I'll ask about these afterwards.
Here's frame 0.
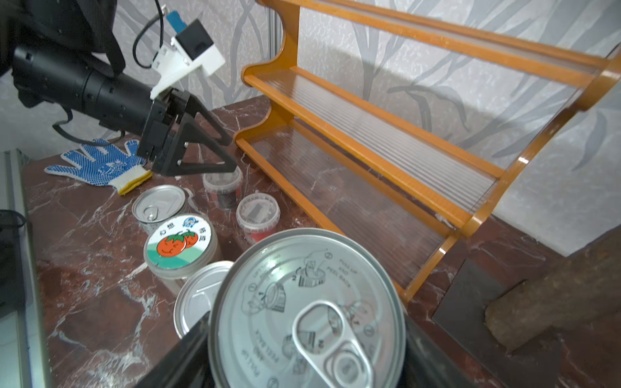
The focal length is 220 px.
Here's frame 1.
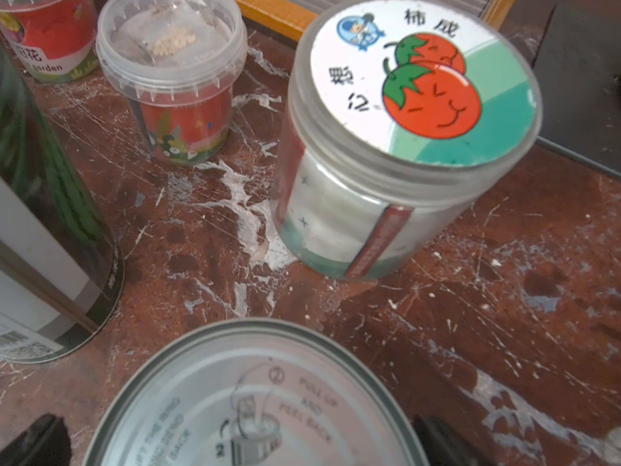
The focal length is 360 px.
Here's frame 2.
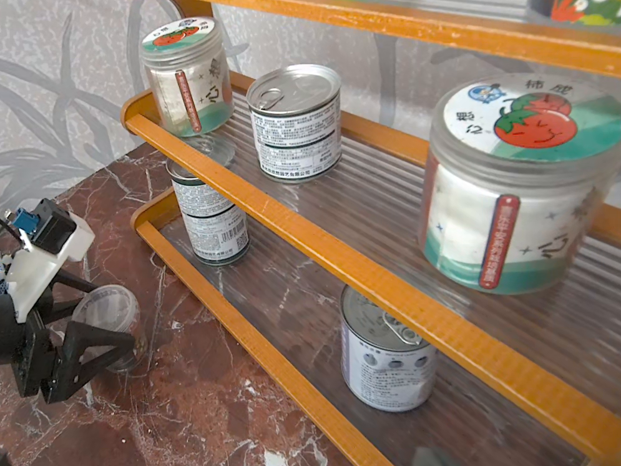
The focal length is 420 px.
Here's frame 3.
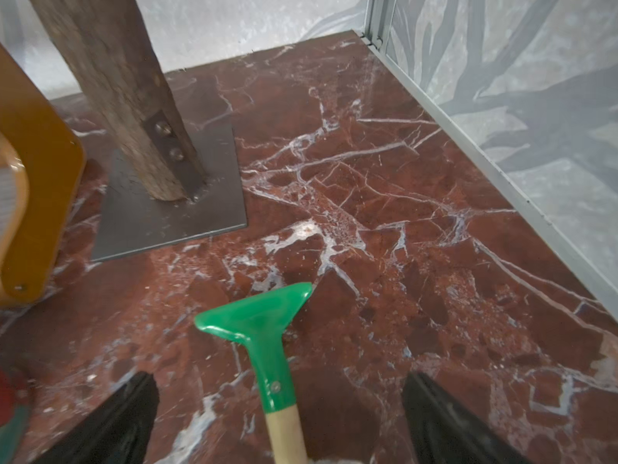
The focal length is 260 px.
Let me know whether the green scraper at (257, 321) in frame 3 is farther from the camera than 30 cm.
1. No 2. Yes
1.
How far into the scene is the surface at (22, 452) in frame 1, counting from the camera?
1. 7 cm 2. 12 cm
1.
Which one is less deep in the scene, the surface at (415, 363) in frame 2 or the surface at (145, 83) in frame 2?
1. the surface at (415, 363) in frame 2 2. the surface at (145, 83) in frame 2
1.
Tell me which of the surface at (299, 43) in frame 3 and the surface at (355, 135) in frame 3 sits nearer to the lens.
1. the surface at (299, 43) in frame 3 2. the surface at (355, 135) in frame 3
2.
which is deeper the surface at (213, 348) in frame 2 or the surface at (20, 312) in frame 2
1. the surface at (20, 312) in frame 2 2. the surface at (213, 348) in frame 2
2.
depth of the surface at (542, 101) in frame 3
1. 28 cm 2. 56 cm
1.
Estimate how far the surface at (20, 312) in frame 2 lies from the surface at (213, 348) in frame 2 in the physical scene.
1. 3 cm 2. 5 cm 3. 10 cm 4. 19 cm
4.
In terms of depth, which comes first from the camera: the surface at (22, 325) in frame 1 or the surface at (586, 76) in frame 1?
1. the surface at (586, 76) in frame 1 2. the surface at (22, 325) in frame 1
2.
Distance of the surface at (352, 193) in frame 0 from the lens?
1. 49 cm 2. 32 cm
1.
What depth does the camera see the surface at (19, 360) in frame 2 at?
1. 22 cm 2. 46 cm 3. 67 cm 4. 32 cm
4.
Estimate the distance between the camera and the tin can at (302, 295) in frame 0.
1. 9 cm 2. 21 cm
1.
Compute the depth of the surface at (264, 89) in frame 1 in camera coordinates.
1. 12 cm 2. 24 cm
2.
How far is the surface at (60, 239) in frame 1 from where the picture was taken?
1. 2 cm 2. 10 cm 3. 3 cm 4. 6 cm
2.
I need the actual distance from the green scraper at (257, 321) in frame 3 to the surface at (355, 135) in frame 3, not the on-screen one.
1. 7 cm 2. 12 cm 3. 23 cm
3.
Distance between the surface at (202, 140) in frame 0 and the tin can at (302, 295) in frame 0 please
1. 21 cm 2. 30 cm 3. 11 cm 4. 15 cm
1.
